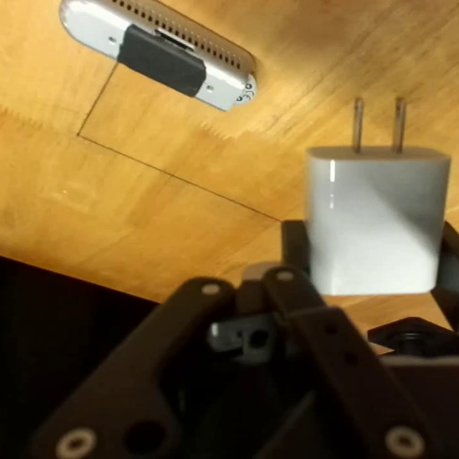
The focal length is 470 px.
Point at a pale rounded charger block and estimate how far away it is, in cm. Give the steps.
Pixel: (377, 187)
Opposite edges: (306, 220), (444, 220)
Size in the image = 444 - 306 = 138 px
Actual size ~ 4.2 cm
Depth = focal length * actual size / size in the image = 470 * 4.2 / 138 = 14.3 cm
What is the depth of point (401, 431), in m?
0.068
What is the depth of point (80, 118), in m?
0.278
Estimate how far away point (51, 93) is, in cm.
26.2
